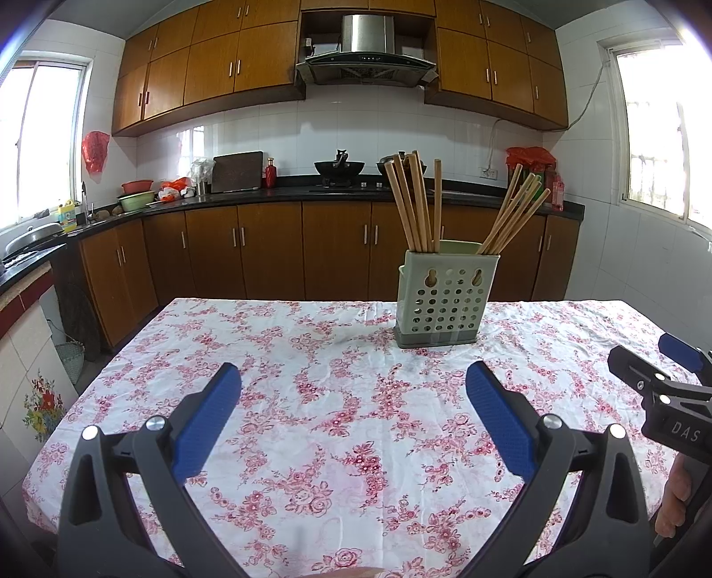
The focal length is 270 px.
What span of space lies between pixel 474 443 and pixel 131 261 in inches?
73.34

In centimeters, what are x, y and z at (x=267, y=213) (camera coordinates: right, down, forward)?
(-46.8, -41.1, 137.9)

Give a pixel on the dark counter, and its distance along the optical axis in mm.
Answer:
(285,193), 1451 mm

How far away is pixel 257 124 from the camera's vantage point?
1651 millimetres

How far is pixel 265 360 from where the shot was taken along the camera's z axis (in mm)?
334

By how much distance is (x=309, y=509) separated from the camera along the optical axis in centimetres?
16.0

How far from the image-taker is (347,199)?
1.369m

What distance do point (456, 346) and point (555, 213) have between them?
1.644m

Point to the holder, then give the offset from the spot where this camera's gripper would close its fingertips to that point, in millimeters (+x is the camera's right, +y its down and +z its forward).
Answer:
[445,295], offset (118, -28, 210)

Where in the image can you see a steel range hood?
(365, 48)

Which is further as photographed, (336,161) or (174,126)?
(174,126)

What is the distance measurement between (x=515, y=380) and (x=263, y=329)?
0.369 meters

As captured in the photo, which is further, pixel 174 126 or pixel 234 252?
pixel 174 126

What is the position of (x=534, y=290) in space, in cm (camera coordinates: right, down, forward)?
(123.7, -0.1, 159.1)

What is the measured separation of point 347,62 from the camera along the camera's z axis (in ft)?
3.807

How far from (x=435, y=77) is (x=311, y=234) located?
1.300 meters

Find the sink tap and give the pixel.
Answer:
[83,202]

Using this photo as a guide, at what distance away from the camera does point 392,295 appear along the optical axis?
1592 millimetres

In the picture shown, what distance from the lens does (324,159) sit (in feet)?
5.820

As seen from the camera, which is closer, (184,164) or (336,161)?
(336,161)

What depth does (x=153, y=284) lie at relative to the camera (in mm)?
1530

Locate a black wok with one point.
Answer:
(339,167)
